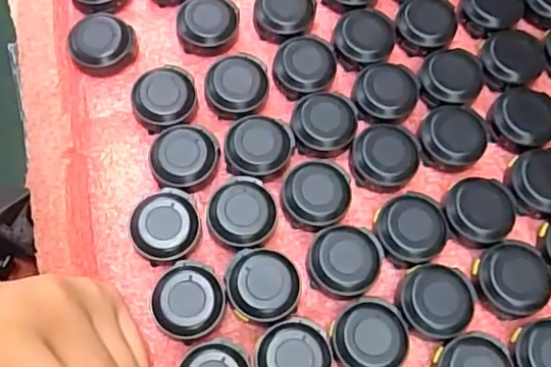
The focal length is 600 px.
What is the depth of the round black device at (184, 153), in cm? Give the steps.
Edge pixels: (149, 157), (219, 157)
Real span ≈ 3.0 cm
Span in the image = 219 - 149 = 70 px
Distance = focal length · real span / span in the image = 600 · 3.0 / 70 = 25.7 cm
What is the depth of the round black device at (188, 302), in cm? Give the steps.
Edge pixels: (187, 261), (187, 342)
Real span ≈ 3.2 cm
Span in the image = 342 - 261 = 81 px
Distance = focal length · real span / span in the image = 600 · 3.2 / 81 = 23.7 cm
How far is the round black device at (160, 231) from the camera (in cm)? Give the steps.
Edge pixels: (164, 189), (164, 263)
Real span ≈ 3.1 cm
Span in the image = 263 - 189 = 74 px
Distance = focal length · real span / span in the image = 600 · 3.1 / 74 = 25.1 cm
